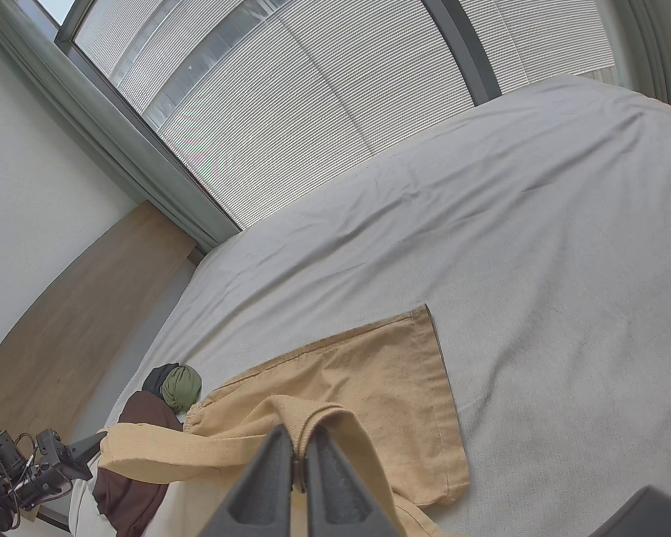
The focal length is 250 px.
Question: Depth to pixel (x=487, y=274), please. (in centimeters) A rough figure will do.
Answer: approximately 33 cm

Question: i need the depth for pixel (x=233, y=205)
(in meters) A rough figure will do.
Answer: approximately 1.29 m

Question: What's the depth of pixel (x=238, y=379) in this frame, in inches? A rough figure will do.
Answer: approximately 16 in

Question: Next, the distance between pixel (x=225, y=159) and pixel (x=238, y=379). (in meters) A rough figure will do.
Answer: approximately 1.12 m

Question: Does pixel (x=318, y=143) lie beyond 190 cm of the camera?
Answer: no

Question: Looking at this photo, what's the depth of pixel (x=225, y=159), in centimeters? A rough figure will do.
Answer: approximately 115 cm

